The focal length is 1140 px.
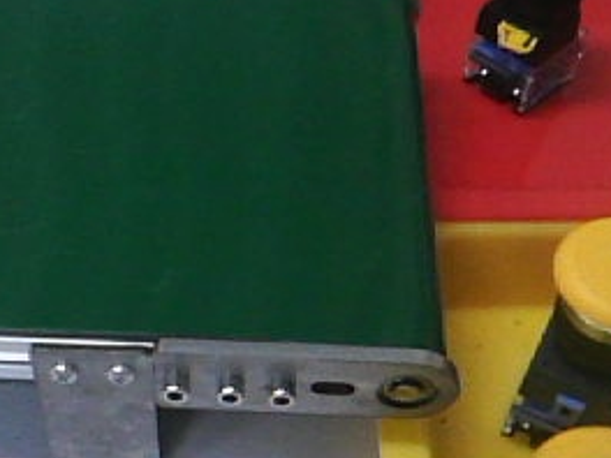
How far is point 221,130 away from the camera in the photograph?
350 mm

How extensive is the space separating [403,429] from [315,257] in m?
0.057

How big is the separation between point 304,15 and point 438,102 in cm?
9.5

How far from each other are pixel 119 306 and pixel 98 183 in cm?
4.5

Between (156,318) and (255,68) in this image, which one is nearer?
(156,318)

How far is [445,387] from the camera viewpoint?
31.0 centimetres

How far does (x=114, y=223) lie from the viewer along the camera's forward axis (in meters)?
0.325

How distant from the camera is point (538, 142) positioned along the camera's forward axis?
45.0cm

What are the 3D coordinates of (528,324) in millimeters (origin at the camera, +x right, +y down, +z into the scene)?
(75, 33, 398)

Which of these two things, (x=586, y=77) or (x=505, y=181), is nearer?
(x=505, y=181)

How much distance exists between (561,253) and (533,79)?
13.7 centimetres

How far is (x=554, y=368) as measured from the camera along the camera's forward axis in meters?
0.340

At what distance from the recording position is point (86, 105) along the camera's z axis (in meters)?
0.353

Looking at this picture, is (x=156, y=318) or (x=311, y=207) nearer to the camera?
(x=156, y=318)

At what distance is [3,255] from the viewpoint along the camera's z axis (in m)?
0.314

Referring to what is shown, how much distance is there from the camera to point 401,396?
31.2 centimetres

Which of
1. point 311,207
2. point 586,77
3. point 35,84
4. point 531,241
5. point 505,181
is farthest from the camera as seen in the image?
point 586,77

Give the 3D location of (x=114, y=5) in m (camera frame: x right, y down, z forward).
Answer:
(-0.063, -0.074, 0.381)

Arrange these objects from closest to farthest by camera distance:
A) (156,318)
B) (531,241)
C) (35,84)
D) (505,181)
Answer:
(156,318), (35,84), (531,241), (505,181)

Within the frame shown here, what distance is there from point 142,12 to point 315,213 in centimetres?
10.0

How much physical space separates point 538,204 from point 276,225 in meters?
0.105

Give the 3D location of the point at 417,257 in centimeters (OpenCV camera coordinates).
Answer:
(3.1, 0.8, 32.6)

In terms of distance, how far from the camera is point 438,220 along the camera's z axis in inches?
15.20
